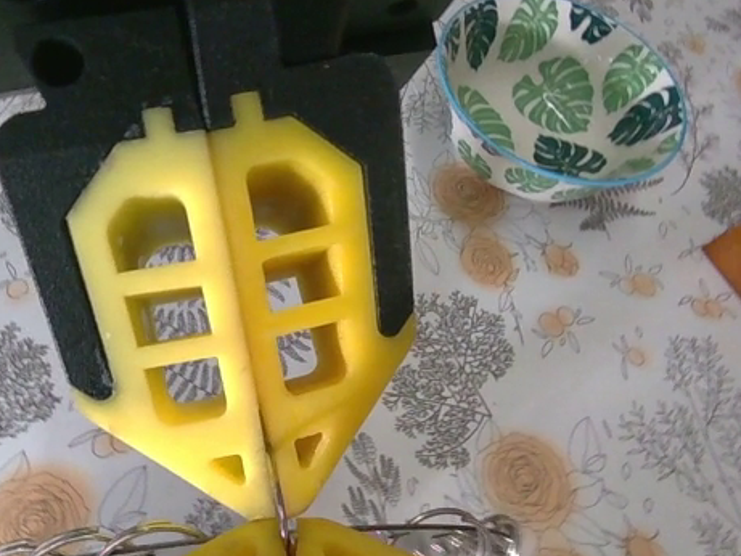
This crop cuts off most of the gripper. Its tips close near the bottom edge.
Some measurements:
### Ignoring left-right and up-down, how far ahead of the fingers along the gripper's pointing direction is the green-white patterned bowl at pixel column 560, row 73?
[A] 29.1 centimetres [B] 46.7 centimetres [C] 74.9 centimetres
A

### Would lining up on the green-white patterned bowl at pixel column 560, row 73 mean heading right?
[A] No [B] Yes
B

